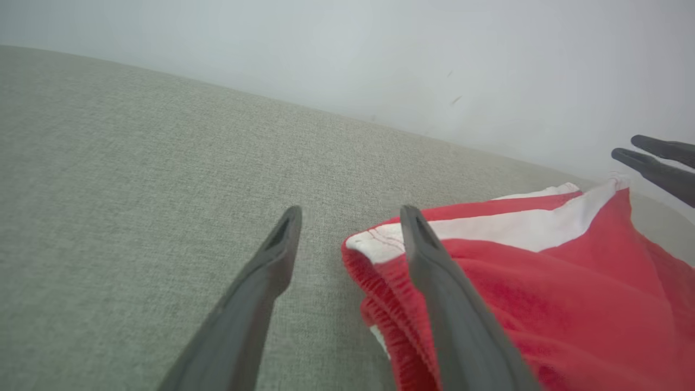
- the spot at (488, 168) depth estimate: 12 in.
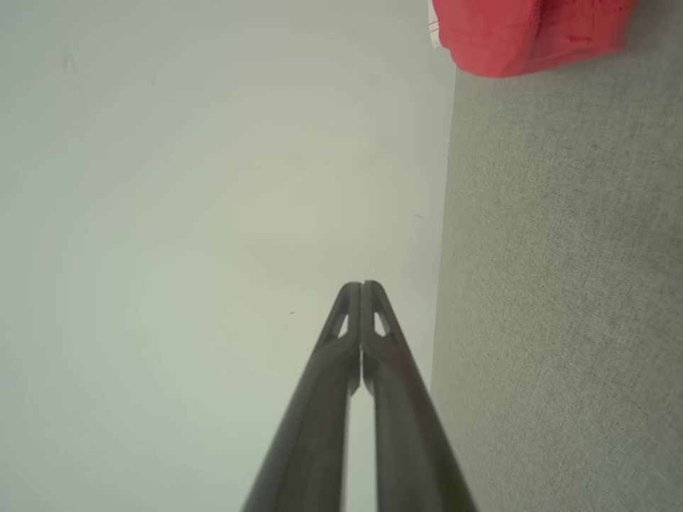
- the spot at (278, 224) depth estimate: 21 in.
